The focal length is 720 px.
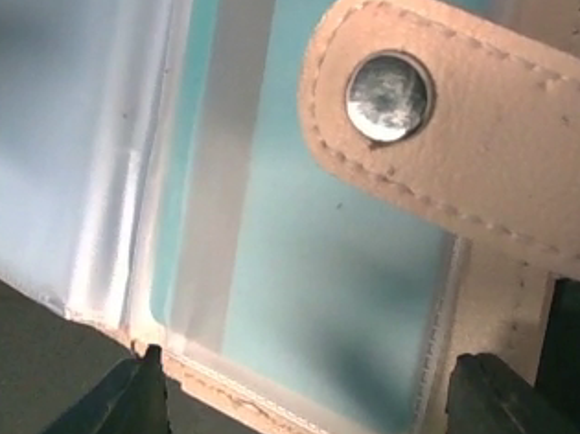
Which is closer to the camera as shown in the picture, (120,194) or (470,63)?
(470,63)

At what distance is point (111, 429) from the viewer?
73mm

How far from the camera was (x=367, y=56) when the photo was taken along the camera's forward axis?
2.99 inches

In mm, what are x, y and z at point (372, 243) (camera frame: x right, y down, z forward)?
(12, 4, 105)

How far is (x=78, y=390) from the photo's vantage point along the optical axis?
0.159 metres

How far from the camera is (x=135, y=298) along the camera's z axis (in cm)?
13.6

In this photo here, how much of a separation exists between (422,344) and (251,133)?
4.2cm

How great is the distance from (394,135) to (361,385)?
0.045m

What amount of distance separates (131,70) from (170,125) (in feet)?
0.048

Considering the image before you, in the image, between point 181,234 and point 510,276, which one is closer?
point 510,276

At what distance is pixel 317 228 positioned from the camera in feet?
0.361

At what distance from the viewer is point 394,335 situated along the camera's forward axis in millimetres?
104

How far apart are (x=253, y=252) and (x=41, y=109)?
0.064m

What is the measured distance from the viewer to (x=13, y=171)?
0.522 ft

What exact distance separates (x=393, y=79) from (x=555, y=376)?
0.149ft

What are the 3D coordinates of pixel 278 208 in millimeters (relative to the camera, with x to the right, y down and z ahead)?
(-2, -2, 114)

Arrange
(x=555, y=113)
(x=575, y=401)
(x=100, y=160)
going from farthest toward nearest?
1. (x=100, y=160)
2. (x=575, y=401)
3. (x=555, y=113)

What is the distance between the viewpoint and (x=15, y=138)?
0.158 metres

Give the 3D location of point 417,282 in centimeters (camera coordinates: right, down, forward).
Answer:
(1.8, 0.9, 10.1)

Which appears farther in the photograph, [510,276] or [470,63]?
[510,276]

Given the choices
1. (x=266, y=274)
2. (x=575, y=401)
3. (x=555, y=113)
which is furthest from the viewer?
(x=266, y=274)

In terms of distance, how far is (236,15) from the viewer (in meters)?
0.117
